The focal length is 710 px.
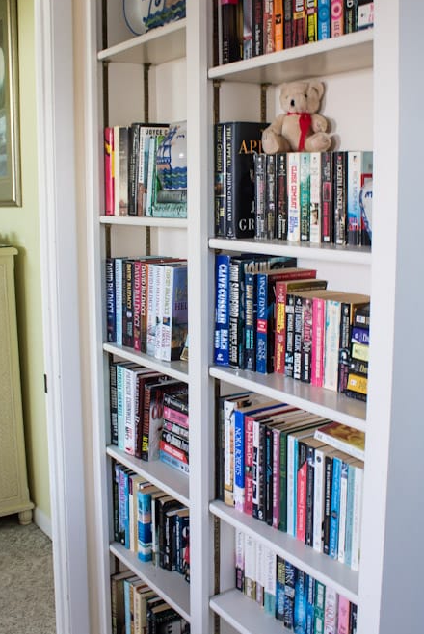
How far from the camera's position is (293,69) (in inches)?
56.7

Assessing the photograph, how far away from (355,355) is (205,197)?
476 mm

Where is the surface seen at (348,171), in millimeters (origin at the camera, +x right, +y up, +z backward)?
(246, 263, -1280)

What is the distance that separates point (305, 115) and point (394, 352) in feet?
2.02

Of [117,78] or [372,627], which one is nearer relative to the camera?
[372,627]

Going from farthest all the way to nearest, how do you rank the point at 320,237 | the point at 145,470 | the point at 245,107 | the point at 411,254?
the point at 145,470 → the point at 245,107 → the point at 320,237 → the point at 411,254

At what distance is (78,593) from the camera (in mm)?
2179

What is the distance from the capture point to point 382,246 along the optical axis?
110 centimetres

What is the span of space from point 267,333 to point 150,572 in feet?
2.85

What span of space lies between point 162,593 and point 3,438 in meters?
1.49

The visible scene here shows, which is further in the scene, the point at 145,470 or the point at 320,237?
the point at 145,470

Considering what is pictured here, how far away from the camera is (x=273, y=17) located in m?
1.37

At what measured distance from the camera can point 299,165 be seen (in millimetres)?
1373

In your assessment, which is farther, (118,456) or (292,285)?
(118,456)

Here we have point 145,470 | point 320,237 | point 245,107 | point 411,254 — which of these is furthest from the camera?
point 145,470

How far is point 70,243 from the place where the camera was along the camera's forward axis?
2.01 metres

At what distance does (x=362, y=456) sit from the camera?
4.25ft

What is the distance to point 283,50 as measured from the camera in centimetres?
131

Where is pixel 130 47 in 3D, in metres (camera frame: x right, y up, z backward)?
(-0.21, 0.68, -1.76)

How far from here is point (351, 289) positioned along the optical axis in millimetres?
1523

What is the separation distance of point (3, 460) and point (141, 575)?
1369 mm

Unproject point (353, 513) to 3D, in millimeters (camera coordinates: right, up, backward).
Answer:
(259, -360, -1336)

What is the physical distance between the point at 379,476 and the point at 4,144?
2507 mm
